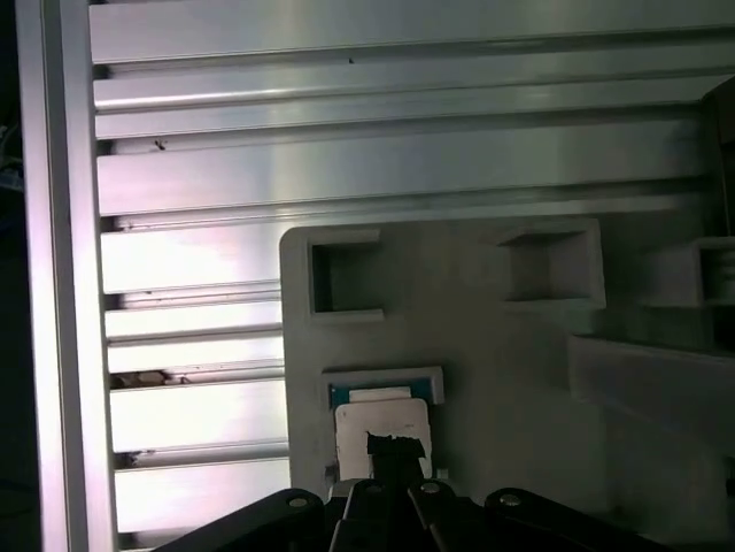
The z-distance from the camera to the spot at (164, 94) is 9 in.
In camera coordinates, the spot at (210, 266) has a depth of 9 in.
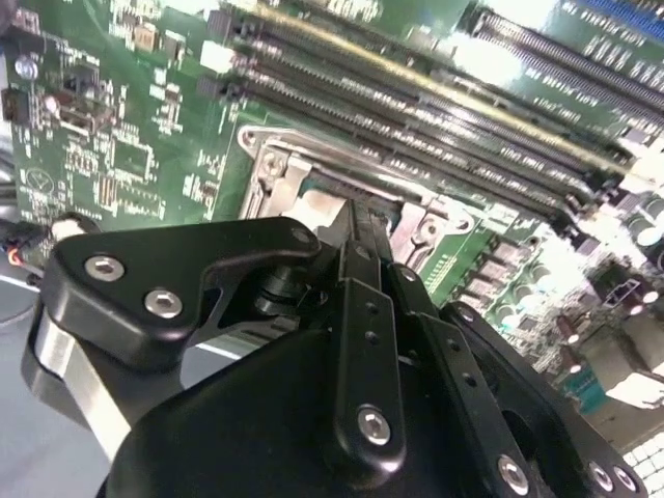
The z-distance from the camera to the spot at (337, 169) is 6 in.
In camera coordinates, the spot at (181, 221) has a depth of 7 in.
